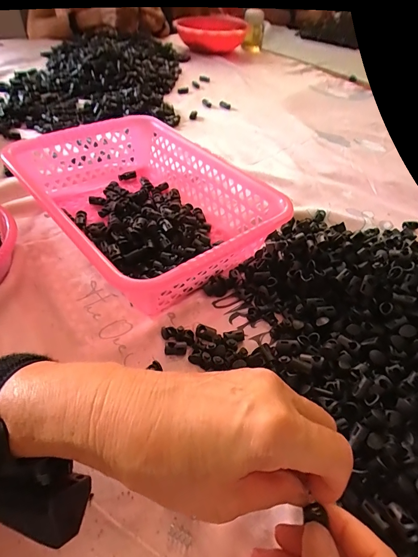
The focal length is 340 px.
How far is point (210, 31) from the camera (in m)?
1.067
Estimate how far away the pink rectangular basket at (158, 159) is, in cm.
40.6
